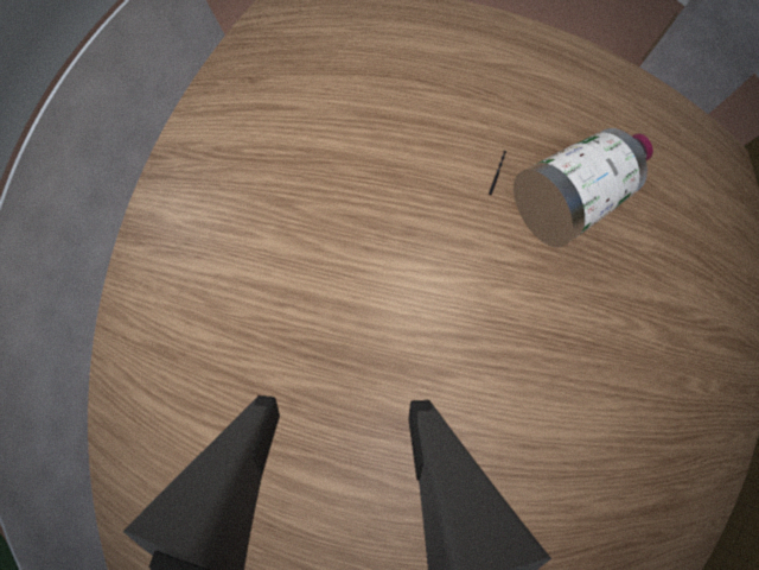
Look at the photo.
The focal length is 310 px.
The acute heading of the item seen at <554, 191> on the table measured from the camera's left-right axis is 30°.
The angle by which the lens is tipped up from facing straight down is 10°.
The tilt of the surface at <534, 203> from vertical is 0°.
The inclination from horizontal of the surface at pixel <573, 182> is 2°.
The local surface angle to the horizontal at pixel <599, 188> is 23°.
